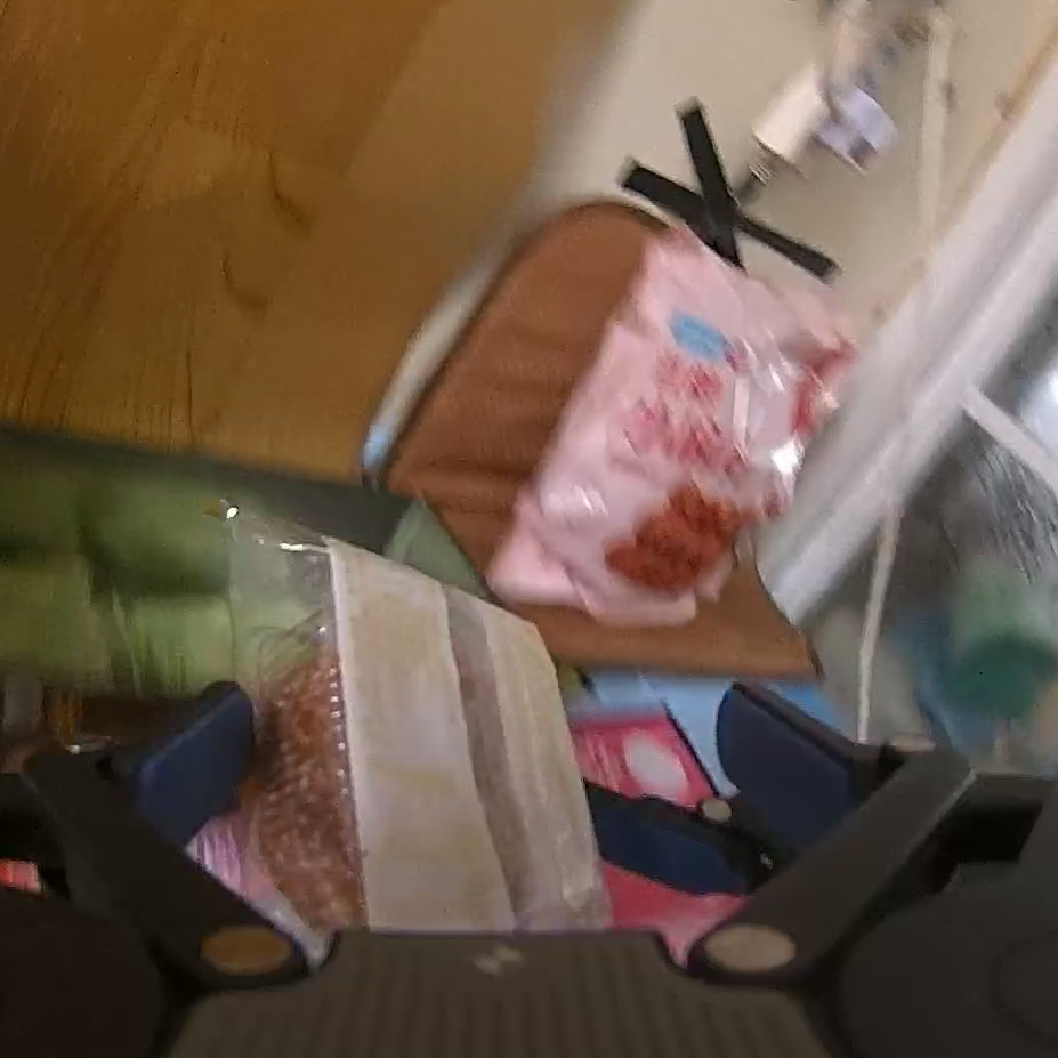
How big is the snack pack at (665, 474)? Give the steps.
True span: about 22.2 cm
Opposite edges: (593, 614), (765, 284)
Span in pixels = sqrt((765 - 593)^2 + (614 - 284)^2) = 372 px
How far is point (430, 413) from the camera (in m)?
0.493
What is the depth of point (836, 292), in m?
0.610
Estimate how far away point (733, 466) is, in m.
0.484
